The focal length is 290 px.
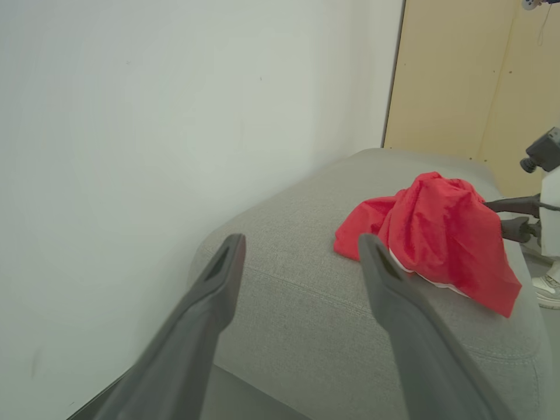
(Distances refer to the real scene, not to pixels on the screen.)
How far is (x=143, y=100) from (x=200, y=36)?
0.521 feet

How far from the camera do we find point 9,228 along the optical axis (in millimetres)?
361

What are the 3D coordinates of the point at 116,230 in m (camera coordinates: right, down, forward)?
(-0.261, 0.033, 0.479)

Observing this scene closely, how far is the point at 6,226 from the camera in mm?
357

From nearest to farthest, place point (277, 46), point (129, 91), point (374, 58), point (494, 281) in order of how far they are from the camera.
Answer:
1. point (494, 281)
2. point (129, 91)
3. point (277, 46)
4. point (374, 58)

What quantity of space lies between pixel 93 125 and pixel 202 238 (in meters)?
0.312

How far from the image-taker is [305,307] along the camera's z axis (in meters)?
0.369

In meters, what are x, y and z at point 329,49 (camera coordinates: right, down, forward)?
(0.159, -0.518, 0.890)

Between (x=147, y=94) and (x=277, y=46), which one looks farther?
(x=277, y=46)

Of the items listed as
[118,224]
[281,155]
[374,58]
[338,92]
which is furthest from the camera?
[374,58]

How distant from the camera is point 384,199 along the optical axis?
1.303 feet

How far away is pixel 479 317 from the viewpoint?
302 millimetres

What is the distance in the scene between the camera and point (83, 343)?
1.581 feet

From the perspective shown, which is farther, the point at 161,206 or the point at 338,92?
the point at 338,92

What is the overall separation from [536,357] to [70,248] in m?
0.604

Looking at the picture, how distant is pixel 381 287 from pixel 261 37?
676mm

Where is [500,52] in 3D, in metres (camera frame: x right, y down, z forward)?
(1.196, -0.860, 1.379)

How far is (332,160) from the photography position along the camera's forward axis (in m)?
1.158

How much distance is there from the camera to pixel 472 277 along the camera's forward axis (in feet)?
0.986

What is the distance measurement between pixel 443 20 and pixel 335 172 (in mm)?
1439

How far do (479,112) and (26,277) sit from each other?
6.484ft

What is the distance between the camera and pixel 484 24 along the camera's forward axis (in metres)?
1.374

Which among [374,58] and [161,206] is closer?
[161,206]
